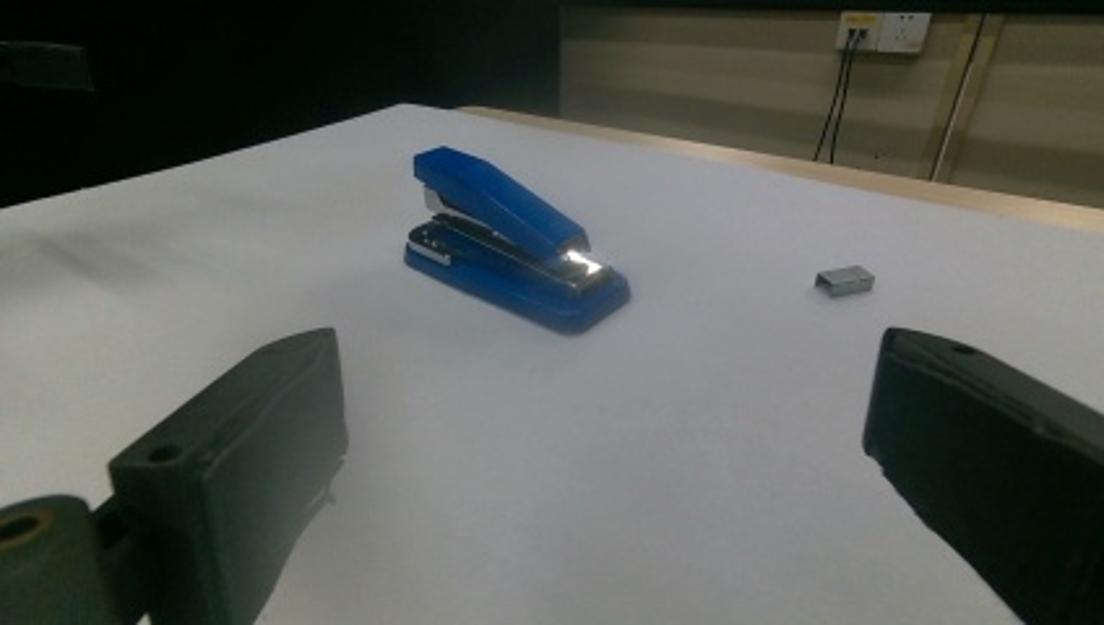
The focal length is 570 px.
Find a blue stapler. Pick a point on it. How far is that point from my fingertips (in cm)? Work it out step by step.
Where the fingertips would meet: pixel (595, 344), depth ~ 11.2 cm
Blue stapler: pixel (496, 246), depth ~ 29.3 cm
Forward = object depth - fingertip depth = 29.3 - 11.2 = 18.1 cm
Right of the fingertips ~ -3.7 cm
Down from the fingertips ~ -4.0 cm
Straight-line distance = sqrt(forward**2 + right**2 + down**2) = sqrt(18.1**2 + (-3.7)**2 + (-4.0)**2) = 18.9 cm
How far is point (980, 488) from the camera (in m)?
0.067
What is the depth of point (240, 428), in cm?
6.2
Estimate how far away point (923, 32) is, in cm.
119.7
